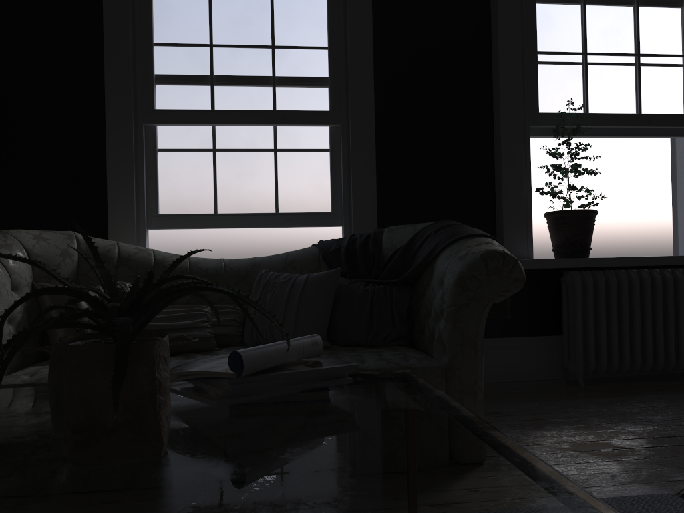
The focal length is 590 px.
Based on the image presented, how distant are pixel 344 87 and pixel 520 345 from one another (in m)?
2.30

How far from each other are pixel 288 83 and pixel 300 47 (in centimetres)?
27

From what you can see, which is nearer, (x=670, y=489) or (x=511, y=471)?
(x=511, y=471)

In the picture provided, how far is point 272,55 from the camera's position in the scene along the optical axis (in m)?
4.17

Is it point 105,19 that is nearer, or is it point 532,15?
point 105,19

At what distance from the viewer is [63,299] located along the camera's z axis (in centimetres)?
304

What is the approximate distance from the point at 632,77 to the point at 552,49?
2.20 feet

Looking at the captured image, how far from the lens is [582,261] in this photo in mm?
4231

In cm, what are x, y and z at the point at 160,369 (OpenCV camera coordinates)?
(-30, 16, 97)

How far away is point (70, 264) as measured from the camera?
3.29 m

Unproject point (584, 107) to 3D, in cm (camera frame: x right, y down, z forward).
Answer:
(172, -114, 420)

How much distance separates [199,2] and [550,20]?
257 cm

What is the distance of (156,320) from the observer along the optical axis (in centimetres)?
304

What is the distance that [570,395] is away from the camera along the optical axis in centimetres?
392

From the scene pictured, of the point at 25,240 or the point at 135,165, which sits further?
the point at 135,165

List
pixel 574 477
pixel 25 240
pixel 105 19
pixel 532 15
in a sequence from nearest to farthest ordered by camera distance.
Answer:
pixel 574 477, pixel 25 240, pixel 105 19, pixel 532 15

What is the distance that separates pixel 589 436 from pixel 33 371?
2.67 meters

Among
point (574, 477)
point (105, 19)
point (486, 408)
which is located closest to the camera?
point (574, 477)

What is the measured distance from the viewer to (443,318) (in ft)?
9.43

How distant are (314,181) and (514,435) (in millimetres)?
2212

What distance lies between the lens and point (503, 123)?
433cm

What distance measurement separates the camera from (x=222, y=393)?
4.00 feet

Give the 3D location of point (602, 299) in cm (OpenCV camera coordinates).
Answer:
(183, 22, 415)
